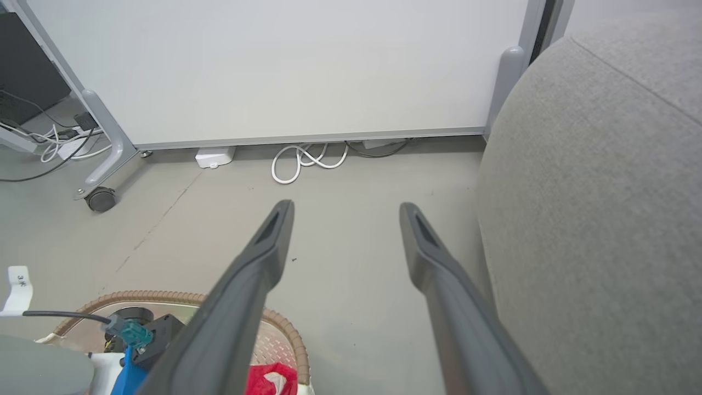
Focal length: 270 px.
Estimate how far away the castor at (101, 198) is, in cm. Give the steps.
Physical size ≈ 6.5 cm
Edge pixels: (89, 206), (114, 192)
Size in pixels = √((114 − 89)² + (206 − 192)²) = 29 px
Depth = focal length × physical size ÷ size in pixels = 270 × 6.5 ÷ 29 = 60.5 cm
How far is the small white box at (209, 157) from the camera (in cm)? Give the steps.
Physical size ≈ 10.0 cm
Edge pixels: (195, 158), (233, 157)
Size in pixels = √((233 − 195)² + (158 − 157)²) = 38 px
Depth = focal length × physical size ÷ size in pixels = 270 × 10.0 ÷ 38 = 71.1 cm
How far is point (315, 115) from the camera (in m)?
0.61
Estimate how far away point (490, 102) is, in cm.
54.8
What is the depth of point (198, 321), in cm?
6.0
